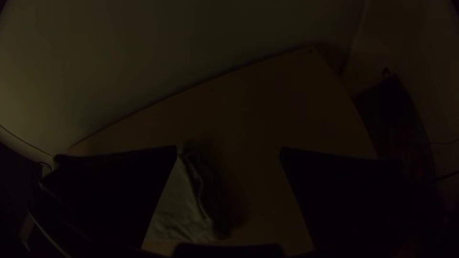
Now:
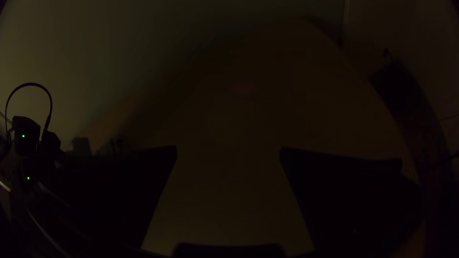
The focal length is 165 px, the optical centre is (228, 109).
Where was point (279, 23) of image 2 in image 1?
[291, 54]
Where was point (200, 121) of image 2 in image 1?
[208, 162]
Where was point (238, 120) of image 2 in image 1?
[246, 167]
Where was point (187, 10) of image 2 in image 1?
[194, 36]
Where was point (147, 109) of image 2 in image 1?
[150, 137]
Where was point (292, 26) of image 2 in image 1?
[304, 61]
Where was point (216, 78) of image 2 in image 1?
[224, 117]
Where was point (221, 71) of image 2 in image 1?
[229, 109]
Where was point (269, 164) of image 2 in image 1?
[272, 209]
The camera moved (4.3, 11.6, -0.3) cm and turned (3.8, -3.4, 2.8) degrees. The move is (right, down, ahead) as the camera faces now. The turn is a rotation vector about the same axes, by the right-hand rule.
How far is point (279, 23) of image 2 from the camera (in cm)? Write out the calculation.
Same point in image 1: (291, 54)
Lens distortion: too large to triangulate
Depth by eye ≈ 40.9 cm
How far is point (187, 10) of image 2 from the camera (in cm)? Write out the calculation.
Same point in image 1: (194, 36)
Lens distortion: too large to triangulate
Depth by eye ≈ 35.9 cm
